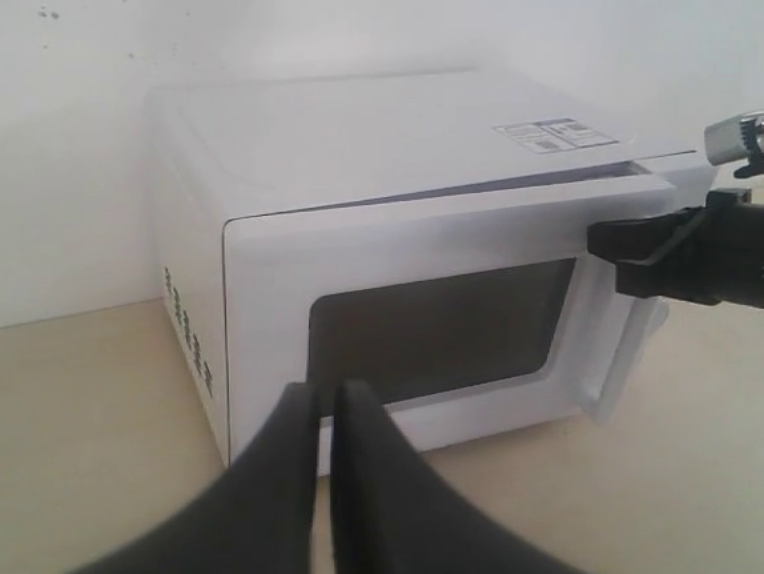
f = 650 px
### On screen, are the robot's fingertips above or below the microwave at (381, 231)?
below

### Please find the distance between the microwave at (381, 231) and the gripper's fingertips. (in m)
0.321m

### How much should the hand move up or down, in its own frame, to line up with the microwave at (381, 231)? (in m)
down 0.051m

